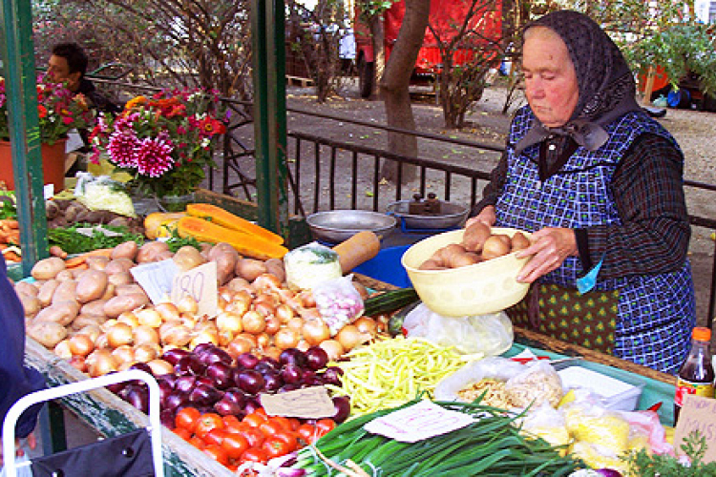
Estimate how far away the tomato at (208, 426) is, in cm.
207.4
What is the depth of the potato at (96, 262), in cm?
330.1
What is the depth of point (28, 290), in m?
3.122
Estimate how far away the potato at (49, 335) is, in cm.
278.1
